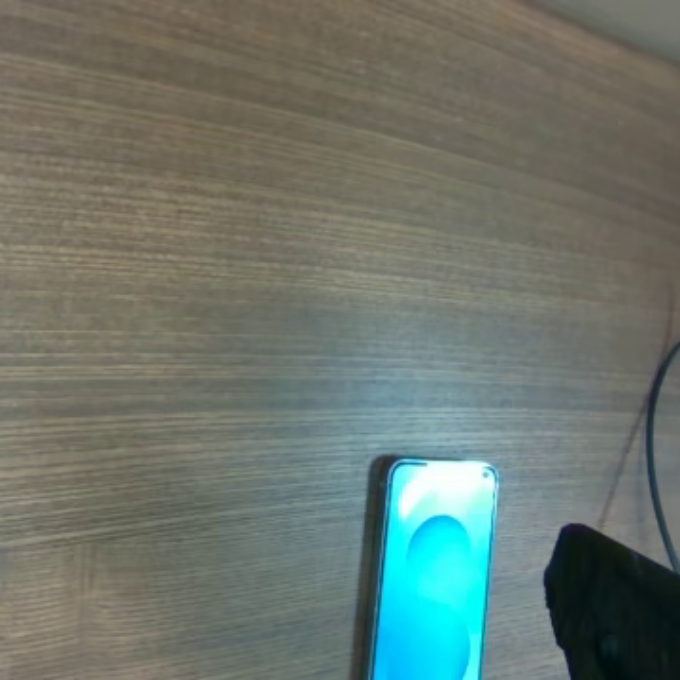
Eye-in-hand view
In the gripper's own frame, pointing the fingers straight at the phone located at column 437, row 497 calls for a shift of 91 millimeters right and 132 millimeters down.
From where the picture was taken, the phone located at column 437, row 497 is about 305 millimeters away.
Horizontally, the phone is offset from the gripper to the right.
